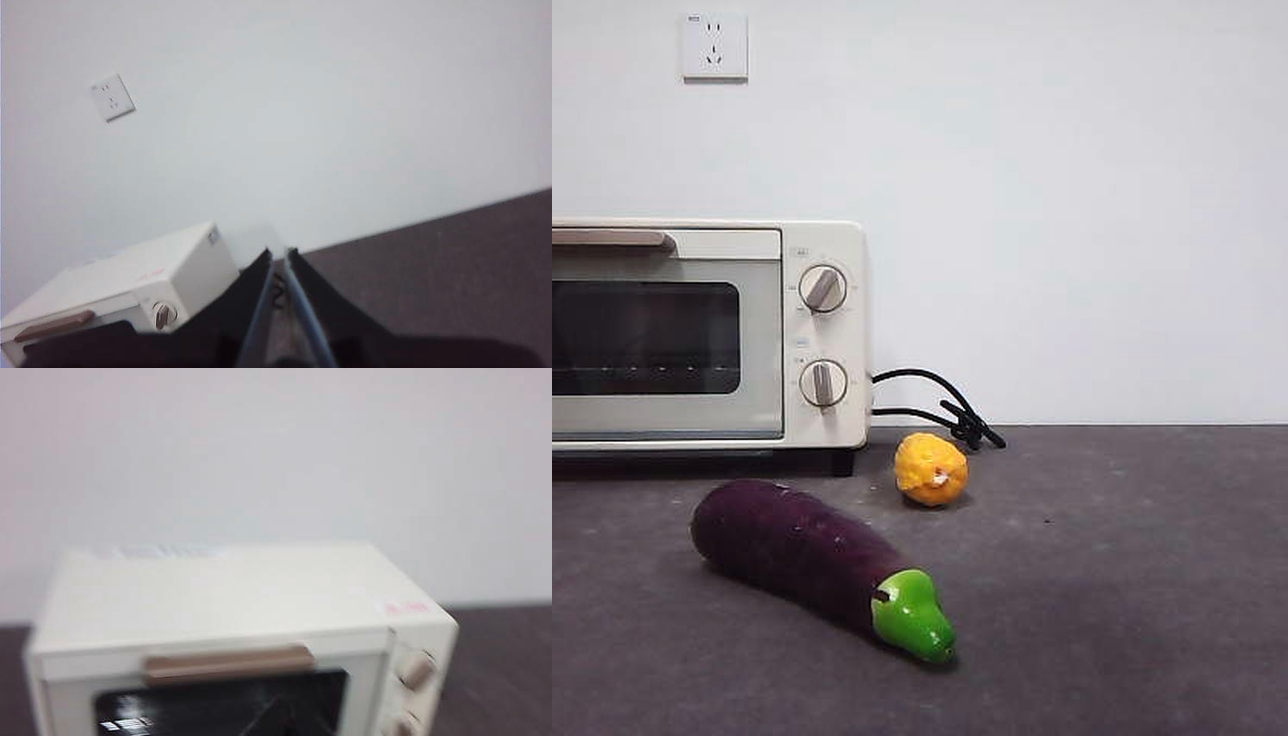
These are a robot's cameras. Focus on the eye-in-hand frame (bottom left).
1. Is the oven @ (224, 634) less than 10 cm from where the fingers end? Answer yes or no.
No
